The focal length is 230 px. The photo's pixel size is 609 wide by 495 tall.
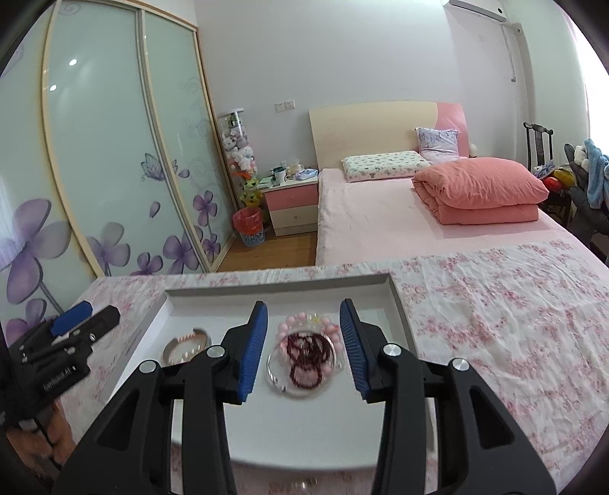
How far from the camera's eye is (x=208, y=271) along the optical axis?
1.693m

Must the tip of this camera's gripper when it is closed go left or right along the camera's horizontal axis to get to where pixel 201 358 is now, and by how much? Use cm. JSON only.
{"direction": "left", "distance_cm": 3.8}

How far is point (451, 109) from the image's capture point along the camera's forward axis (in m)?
1.570

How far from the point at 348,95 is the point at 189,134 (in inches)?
53.92

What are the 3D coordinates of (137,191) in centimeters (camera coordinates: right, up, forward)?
(-93.9, 31.3, 105.7)

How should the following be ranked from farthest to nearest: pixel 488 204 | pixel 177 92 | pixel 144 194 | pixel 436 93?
pixel 436 93, pixel 177 92, pixel 144 194, pixel 488 204

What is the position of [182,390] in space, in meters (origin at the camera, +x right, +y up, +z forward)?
(-0.042, -0.050, 0.063)

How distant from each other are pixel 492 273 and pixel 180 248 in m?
1.610

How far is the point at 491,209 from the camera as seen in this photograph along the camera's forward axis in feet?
2.701

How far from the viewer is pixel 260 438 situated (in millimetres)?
152

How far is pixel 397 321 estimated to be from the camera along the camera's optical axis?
0.734ft

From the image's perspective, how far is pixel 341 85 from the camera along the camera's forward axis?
5.492 feet

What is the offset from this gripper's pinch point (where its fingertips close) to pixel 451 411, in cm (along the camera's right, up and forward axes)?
(4.5, -1.5, -8.0)

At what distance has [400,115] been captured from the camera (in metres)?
1.689

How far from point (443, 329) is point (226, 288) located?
0.897ft

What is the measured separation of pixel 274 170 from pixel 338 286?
1909mm

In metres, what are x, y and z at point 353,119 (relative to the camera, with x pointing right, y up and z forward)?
(0.418, 1.090, 1.764)

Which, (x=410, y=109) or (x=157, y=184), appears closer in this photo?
(x=157, y=184)

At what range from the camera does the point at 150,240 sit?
1.150 meters

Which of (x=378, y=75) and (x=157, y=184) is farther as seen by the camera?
(x=378, y=75)

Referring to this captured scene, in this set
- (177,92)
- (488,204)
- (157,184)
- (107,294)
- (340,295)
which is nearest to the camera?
(340,295)

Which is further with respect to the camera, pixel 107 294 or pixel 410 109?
pixel 410 109

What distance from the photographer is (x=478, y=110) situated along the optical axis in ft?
5.094

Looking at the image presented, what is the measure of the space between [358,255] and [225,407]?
2.568 ft

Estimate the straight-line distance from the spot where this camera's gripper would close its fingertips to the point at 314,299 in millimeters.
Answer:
156

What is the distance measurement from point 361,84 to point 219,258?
195.0 cm

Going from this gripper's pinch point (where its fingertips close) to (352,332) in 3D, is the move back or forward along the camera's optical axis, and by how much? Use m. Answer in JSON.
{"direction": "back", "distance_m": 0.034}
